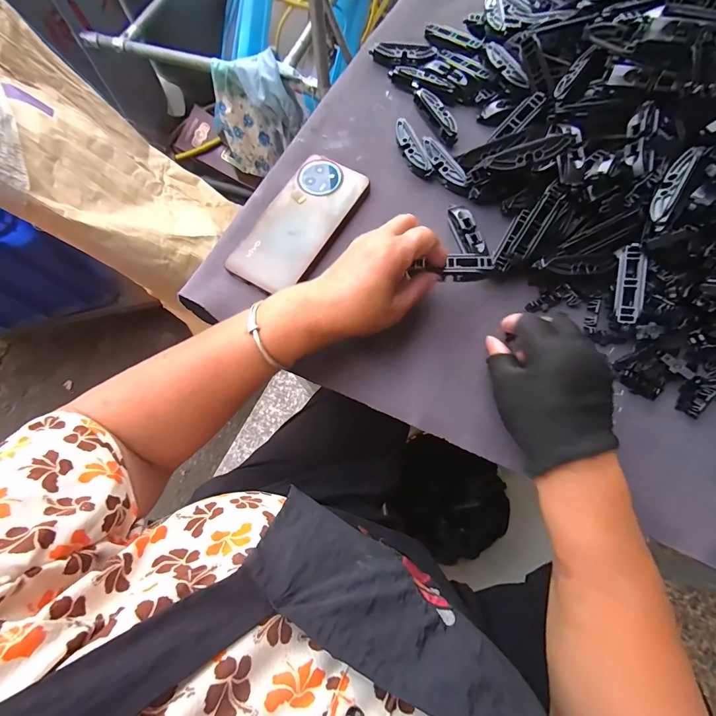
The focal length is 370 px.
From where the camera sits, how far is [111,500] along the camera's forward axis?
0.211m

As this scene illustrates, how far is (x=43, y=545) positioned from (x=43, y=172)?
53.4 centimetres

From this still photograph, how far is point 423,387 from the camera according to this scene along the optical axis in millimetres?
331

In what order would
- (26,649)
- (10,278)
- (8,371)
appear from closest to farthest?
(26,649), (10,278), (8,371)

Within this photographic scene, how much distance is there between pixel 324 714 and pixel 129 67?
138.3 centimetres

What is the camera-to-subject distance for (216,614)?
17.5 centimetres

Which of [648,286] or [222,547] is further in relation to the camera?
[648,286]

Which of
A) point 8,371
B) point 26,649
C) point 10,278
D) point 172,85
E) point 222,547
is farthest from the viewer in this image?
point 172,85

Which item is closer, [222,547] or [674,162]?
[222,547]

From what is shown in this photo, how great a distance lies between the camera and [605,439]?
0.841 ft

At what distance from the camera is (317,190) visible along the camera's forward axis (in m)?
0.390

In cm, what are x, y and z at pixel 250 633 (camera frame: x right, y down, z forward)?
(-5.3, 13.7, 18.2)

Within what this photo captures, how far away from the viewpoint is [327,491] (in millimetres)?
430

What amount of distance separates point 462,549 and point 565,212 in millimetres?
611

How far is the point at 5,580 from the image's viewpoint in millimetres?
151

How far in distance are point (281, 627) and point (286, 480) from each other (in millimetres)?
228

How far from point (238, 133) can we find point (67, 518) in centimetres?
92.5

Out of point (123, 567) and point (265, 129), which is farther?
point (265, 129)

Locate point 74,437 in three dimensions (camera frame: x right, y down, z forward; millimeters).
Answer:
(-184, 52, 239)

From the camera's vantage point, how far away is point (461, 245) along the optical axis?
36.8 centimetres

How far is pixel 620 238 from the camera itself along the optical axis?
34.3 cm

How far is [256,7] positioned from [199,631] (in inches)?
44.46

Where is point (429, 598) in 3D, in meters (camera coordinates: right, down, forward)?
(0.048, 0.164, 0.251)
